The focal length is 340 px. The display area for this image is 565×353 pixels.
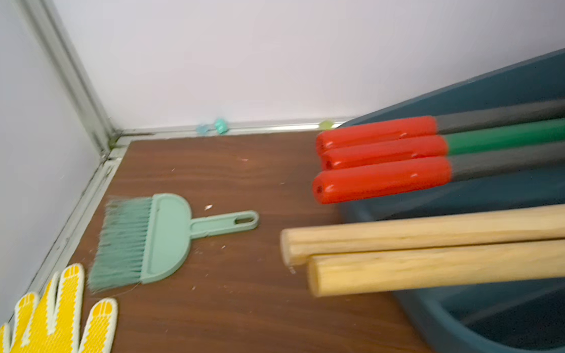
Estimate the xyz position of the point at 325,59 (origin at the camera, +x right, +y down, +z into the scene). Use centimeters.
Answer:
(5.0, -13.8, 47.1)

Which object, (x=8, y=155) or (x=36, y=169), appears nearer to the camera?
(x=8, y=155)

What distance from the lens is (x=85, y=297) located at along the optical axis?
1.076 feet

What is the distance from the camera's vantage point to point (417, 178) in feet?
1.020

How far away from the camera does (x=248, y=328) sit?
12.00 inches

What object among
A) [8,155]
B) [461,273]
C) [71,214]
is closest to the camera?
[461,273]

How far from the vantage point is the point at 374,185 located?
29.8cm

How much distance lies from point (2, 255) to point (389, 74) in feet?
1.710

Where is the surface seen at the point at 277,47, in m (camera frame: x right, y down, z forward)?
(-0.011, -0.154, 0.460)

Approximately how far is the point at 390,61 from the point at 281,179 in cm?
19.3

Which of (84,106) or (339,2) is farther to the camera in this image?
(84,106)

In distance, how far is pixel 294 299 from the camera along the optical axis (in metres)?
0.325

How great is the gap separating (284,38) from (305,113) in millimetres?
109

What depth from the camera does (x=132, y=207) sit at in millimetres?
413

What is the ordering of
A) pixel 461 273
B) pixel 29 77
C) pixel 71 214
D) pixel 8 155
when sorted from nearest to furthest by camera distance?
pixel 461 273 → pixel 8 155 → pixel 29 77 → pixel 71 214

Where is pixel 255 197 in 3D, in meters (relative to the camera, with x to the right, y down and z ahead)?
(-0.035, 0.027, 0.420)

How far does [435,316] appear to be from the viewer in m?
0.228

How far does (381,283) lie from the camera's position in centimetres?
22.2

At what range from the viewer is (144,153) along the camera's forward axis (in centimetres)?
49.5

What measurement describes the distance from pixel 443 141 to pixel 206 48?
11.88 inches

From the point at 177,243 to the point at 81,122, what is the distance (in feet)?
0.902

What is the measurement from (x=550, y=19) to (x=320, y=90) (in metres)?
0.240
